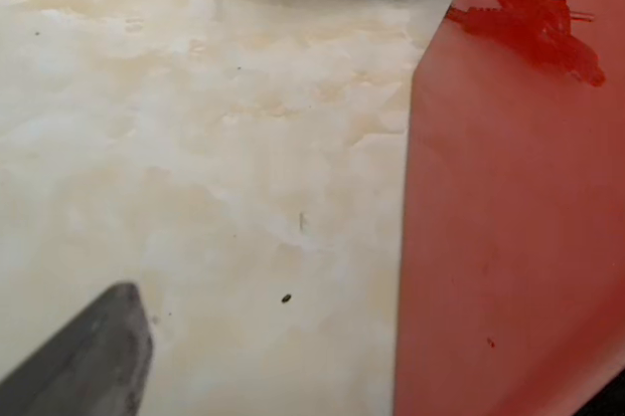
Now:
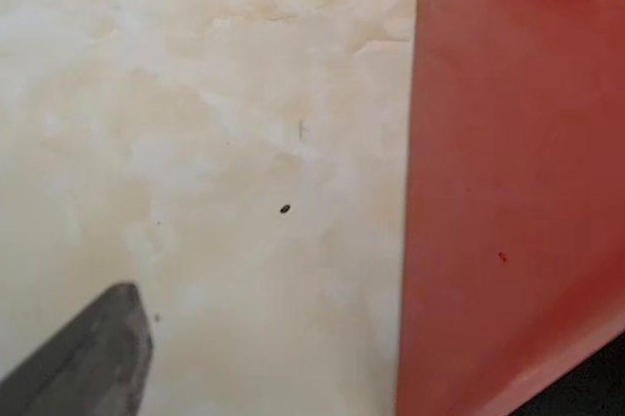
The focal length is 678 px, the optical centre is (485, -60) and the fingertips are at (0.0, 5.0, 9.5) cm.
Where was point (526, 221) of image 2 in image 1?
[513, 306]
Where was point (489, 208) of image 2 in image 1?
[477, 293]
